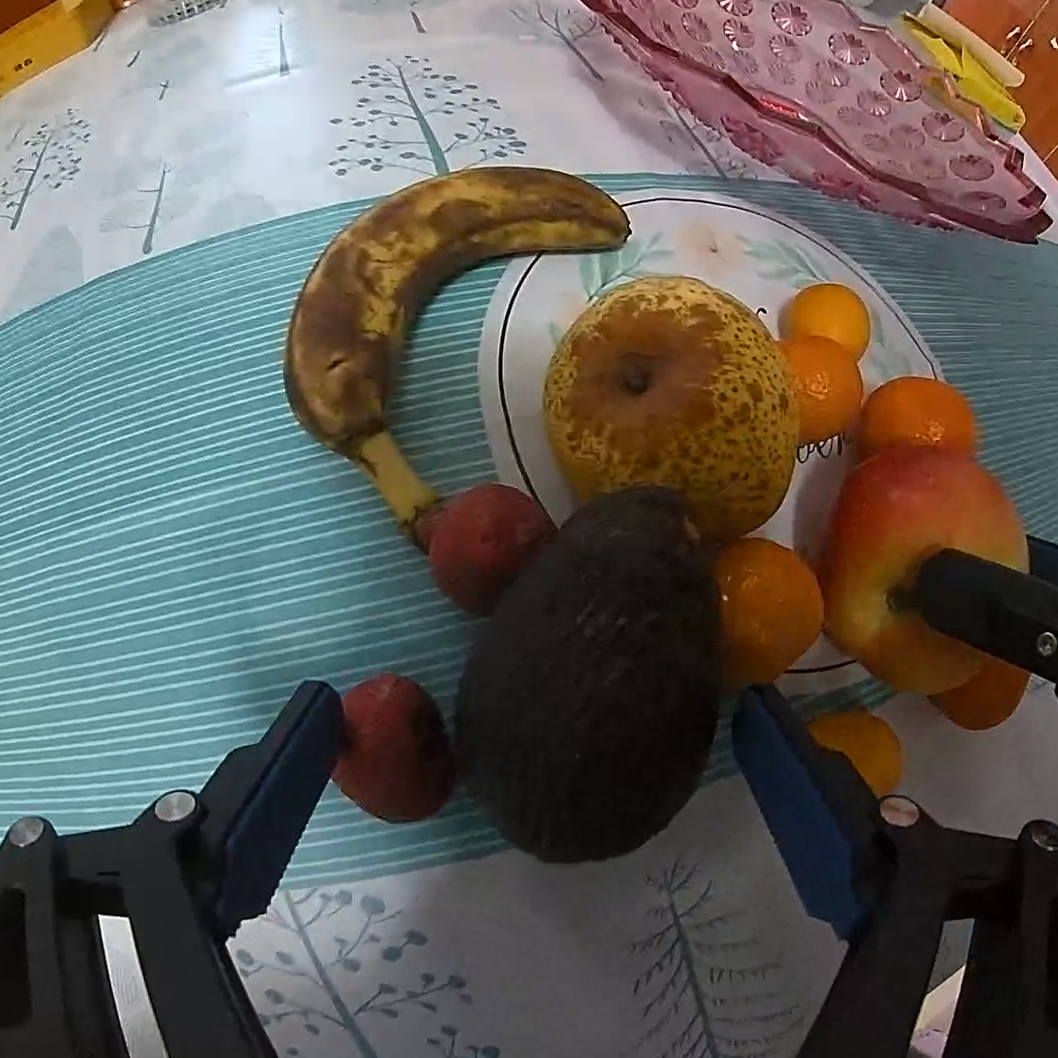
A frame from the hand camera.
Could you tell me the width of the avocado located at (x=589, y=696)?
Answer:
I'd estimate 5.0 centimetres.
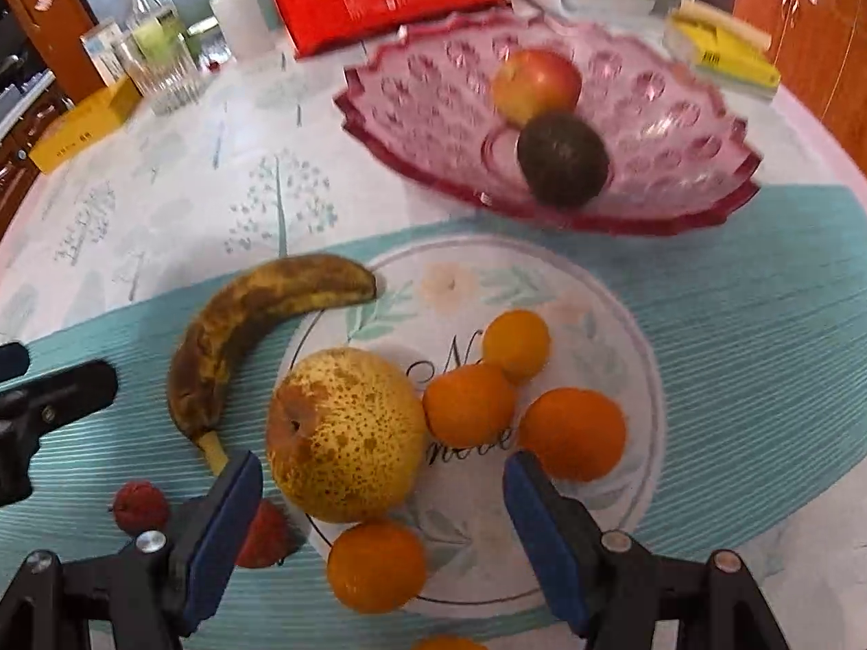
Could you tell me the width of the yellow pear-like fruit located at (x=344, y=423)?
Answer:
I'd estimate 6.4 centimetres.
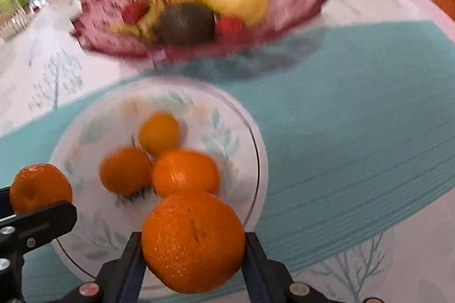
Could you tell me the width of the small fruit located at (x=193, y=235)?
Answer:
I'd estimate 4.4 centimetres.
